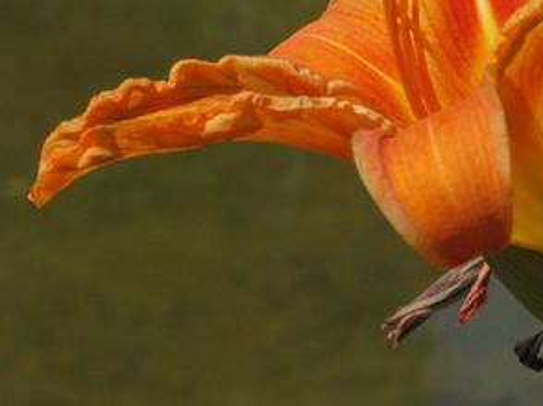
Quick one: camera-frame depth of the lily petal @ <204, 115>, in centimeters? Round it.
The lily petal @ <204, 115> sits about 36 centimeters away.
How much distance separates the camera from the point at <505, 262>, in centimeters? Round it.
Approximately 35 centimeters.
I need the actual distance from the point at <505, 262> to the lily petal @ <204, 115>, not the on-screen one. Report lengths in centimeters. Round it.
Estimated: 5 centimeters.
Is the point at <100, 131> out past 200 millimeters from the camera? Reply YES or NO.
YES
